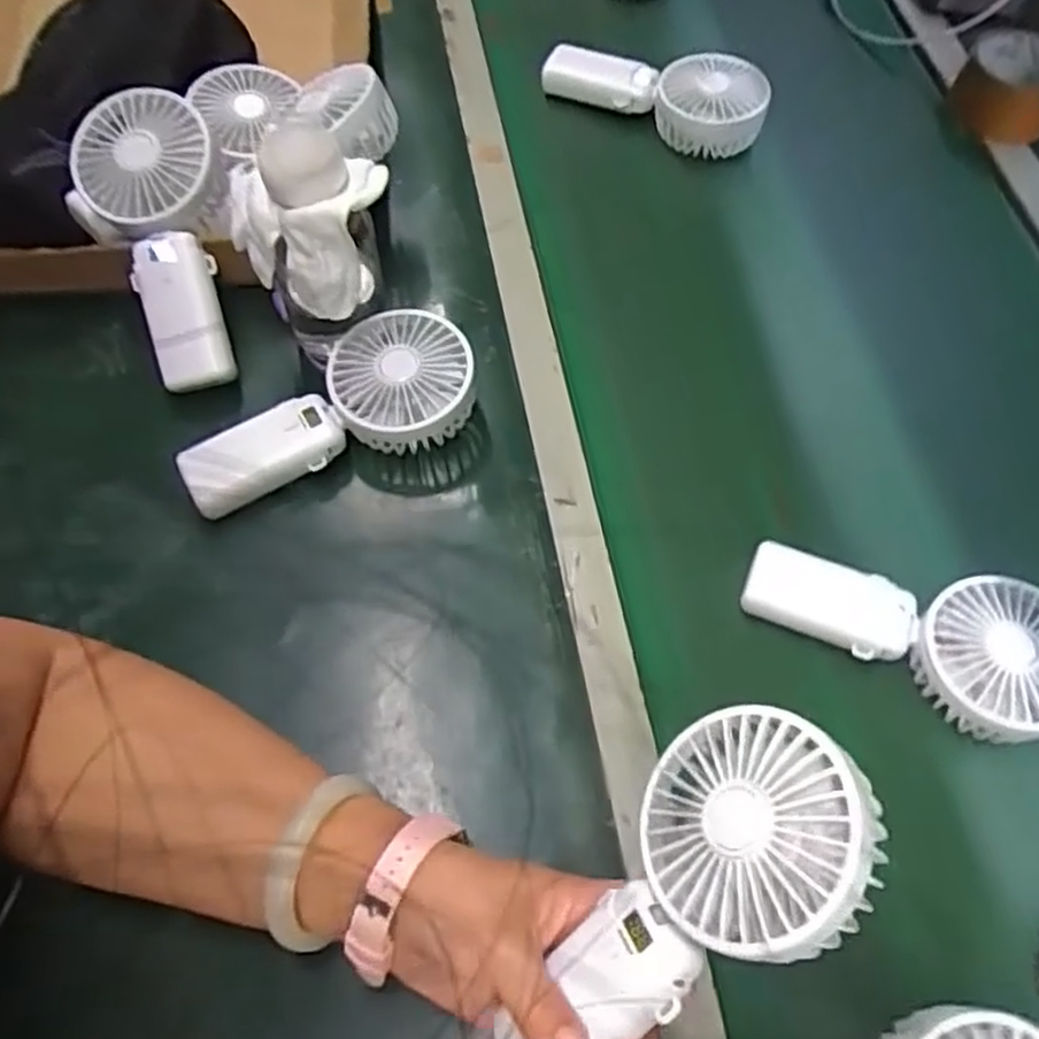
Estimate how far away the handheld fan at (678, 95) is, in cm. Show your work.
Edges: (540, 84), (771, 97)
Physical size ~ 19.3 cm
Size in pixels = sqrt((771 - 540)**2 + (97 - 84)**2) = 231 px
Focal length ~ 840 px
Depth = focal length * physical size / size in pixels = 840 * 19.3 / 231 = 70.2 cm
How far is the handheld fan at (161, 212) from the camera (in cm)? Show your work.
Edges: (148, 88), (169, 391)
Physical size ~ 19.7 cm
Size in pixels = sqrt((169 - 148)**2 + (391 - 88)**2) = 304 px
Depth = focal length * physical size / size in pixels = 840 * 19.7 / 304 = 54.4 cm
